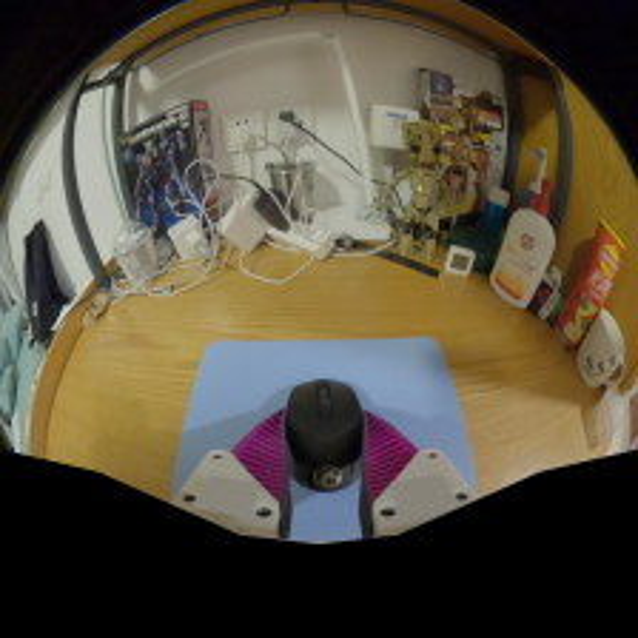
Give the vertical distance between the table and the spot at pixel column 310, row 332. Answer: Its height is 0.0 cm.
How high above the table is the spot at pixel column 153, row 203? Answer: It's 11.2 cm up.
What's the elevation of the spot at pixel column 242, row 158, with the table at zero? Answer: It's 14.7 cm up.
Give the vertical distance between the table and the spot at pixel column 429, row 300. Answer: It's 0.0 cm up.
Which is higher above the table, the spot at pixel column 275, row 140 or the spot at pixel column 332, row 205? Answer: It's the spot at pixel column 275, row 140.
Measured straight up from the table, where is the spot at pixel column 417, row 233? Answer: Its height is 3.7 cm.
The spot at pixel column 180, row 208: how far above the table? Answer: It's 8.4 cm up.
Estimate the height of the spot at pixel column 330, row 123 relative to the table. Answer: Its height is 20.5 cm.
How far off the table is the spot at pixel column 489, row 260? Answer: It's 2.7 cm up.
